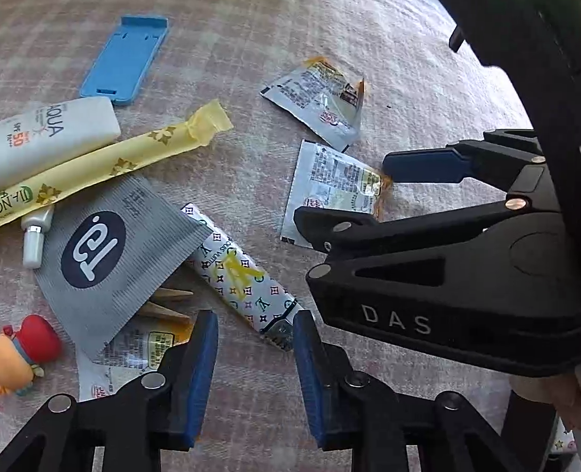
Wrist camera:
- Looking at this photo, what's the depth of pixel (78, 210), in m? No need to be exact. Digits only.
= 0.12
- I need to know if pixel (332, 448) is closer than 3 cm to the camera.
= no
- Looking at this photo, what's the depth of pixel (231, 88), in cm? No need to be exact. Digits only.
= 17
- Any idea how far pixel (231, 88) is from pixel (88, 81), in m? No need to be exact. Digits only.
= 0.09
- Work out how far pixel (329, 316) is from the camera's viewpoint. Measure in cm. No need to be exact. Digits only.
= 11
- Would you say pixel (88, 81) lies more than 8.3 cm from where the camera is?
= yes
